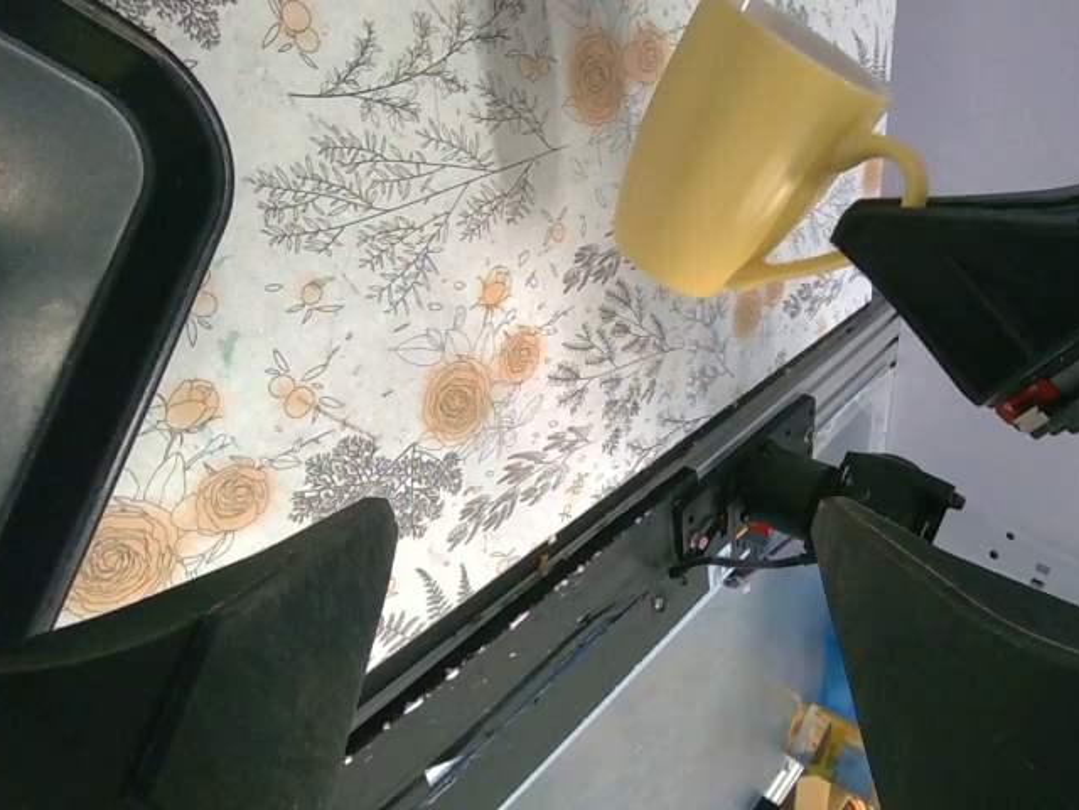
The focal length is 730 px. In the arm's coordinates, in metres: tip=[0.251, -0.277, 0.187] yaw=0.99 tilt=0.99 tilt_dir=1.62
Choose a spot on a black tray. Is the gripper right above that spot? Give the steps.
Black tray: pixel (66, 169)
Spot straight below the gripper: (225, 352)
Gap right in the image ≈ -0.034 m
Gap up in the image ≈ 0.063 m
Image right, in the arm's axes = (cos(yaw), sin(yaw)) = (cos(0.99), sin(0.99)) = (0.549, 0.836)
Image up, in the arm's axes = (-sin(yaw), cos(yaw)) = (-0.836, 0.549)
Move = gap right * image right + gap up * image up = -0.034 * (0.549, 0.836) + 0.063 * (-0.836, 0.549) = (-0.071, 0.006) m
Target = tip + move = (0.251, -0.277) + (-0.071, 0.006) = (0.180, -0.271) m
Length of the move = sqrt((-0.071)^2 + 0.006^2) = 0.071 m
Lined up (within 0.02 m)? 0.071 >= 0.02, so no
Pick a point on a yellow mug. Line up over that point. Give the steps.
Yellow mug: pixel (766, 105)
Spot straight below the gripper: (225, 352)
Gap right in the image ≈ 0.137 m
Gap up in the image ≈ 0.081 m
Image right, in the arm's axes = (cos(yaw), sin(yaw)) = (cos(0.99), sin(0.99)) = (0.549, 0.836)
Image up, in the arm's axes = (-sin(yaw), cos(yaw)) = (-0.836, 0.549)
Move = gap right * image right + gap up * image up = 0.137 * (0.549, 0.836) + 0.081 * (-0.836, 0.549) = (0.007, 0.159) m
Target = tip + move = (0.251, -0.277) + (0.007, 0.159) = (0.258, -0.118) m
Length of the move = sqrt(0.007^2 + 0.159^2) = 0.159 m
Lined up already (within 0.02 m)? 0.159 >= 0.02, so no
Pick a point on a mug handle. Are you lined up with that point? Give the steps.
Mug handle: pixel (865, 147)
Spot straight below the gripper: (225, 352)
Gap right in the image ≈ 0.164 m
Gap up in the image ≈ 0.068 m
Image right, in the arm's axes = (cos(yaw), sin(yaw)) = (cos(0.99), sin(0.99)) = (0.549, 0.836)
Image up, in the arm's axes = (-sin(yaw), cos(yaw)) = (-0.836, 0.549)
Move = gap right * image right + gap up * image up = 0.164 * (0.549, 0.836) + 0.068 * (-0.836, 0.549) = (0.033, 0.174) m
Target = tip + move = (0.251, -0.277) + (0.033, 0.174) = (0.284, -0.103) m
Length of the move = sqrt(0.033^2 + 0.174^2) = 0.177 m
Lined up (within 0.02 m)? 0.177 >= 0.02, so no
